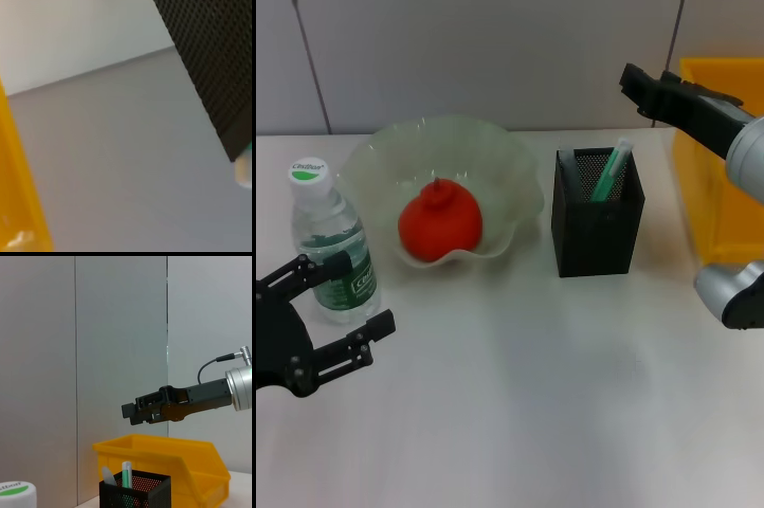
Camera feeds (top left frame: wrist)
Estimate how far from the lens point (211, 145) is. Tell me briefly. Depth: 381 millimetres.
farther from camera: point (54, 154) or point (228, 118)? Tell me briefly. point (54, 154)
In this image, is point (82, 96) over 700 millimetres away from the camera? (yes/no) no
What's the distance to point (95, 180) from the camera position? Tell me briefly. 366 millimetres from the camera.
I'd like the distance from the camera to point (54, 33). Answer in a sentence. I'd estimate 316 millimetres.
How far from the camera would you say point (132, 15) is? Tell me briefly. About 330 millimetres from the camera.
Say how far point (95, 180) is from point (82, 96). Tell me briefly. Roughly 53 millimetres in a straight line.
